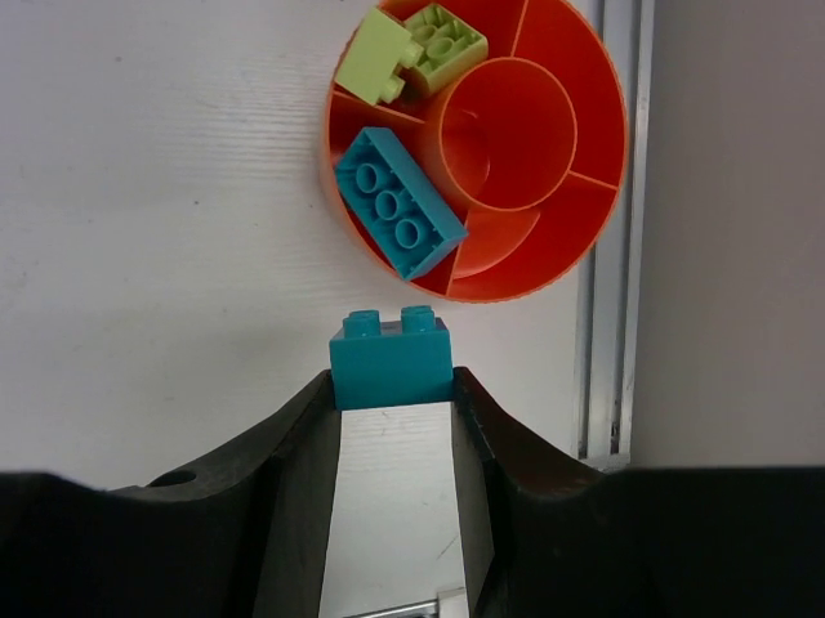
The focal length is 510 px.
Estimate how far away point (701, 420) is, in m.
0.375
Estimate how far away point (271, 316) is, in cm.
31.4
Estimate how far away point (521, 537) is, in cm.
5.4
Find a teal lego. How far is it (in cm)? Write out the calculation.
Position in the image: (388, 363)
Edge pixels: (332, 362), (450, 352)
Apparent span = √((450 − 332)² + (362 − 352)²) = 118 px
True span ≈ 3.2 cm
Depth = focal length × true span ÷ apparent span = 510 × 3.2 ÷ 118 = 13.8 cm
